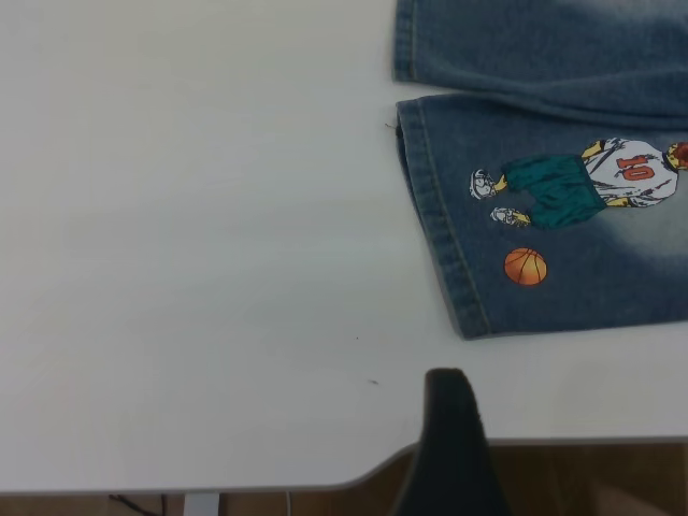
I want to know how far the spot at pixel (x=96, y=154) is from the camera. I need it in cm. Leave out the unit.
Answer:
47.0
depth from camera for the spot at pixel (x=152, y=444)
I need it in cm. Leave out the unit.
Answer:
36.3
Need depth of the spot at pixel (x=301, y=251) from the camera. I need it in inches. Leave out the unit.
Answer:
16.9
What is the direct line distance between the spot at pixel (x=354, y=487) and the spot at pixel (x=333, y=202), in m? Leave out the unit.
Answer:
0.188
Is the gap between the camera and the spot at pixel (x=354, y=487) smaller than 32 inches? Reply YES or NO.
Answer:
YES
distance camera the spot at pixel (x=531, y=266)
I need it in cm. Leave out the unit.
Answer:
41.9
